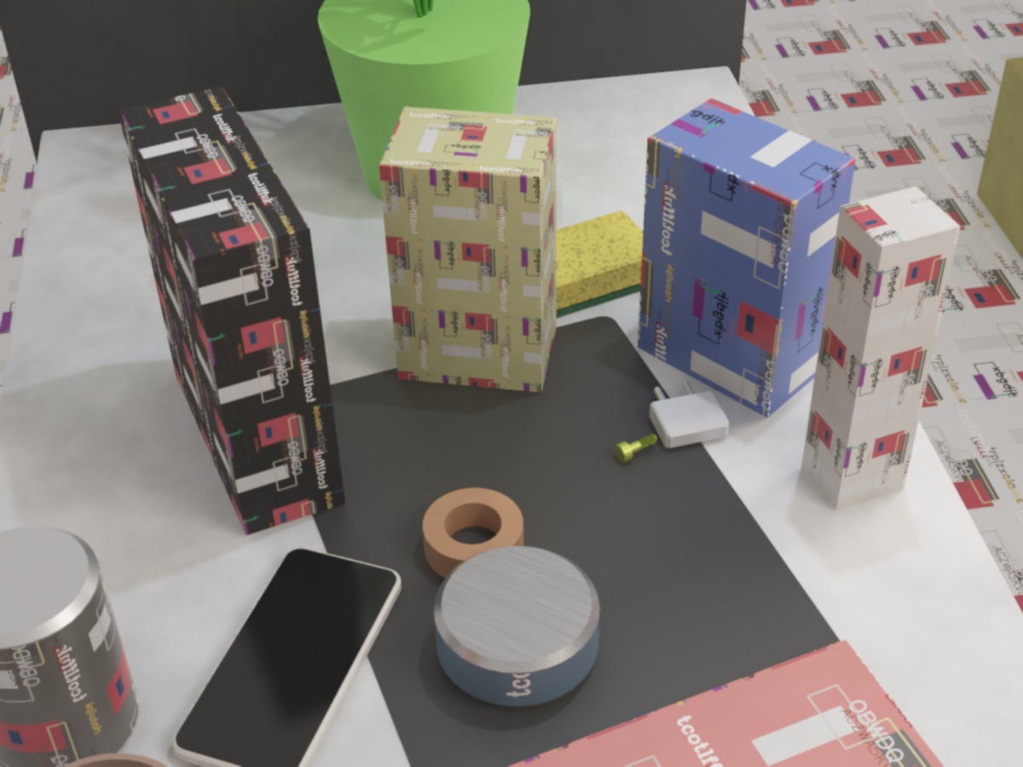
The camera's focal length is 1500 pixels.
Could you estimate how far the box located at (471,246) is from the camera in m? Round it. approx. 0.88 m
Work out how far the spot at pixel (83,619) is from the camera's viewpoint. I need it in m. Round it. approx. 0.68 m
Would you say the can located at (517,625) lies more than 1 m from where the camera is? no
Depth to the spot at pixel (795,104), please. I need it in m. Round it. approx. 2.66 m
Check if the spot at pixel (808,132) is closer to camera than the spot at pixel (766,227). no
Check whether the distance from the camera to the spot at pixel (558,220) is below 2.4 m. yes
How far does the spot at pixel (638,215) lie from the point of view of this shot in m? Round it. approx. 1.09 m
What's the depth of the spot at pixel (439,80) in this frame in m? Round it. approx. 1.01 m
